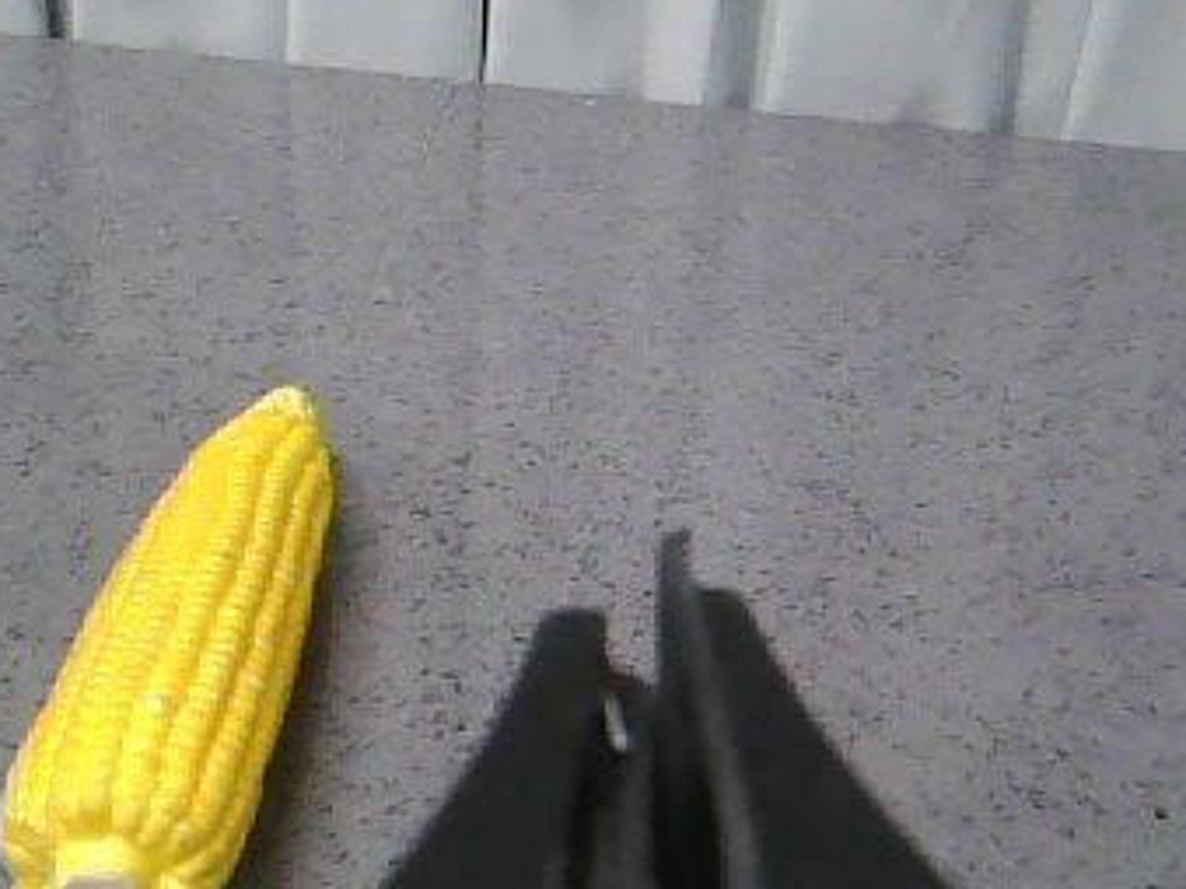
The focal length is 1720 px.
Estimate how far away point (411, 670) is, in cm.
44.4
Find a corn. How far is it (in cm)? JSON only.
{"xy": [131, 792], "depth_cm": 34.1}
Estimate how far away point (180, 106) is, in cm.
73.9
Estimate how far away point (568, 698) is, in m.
0.10
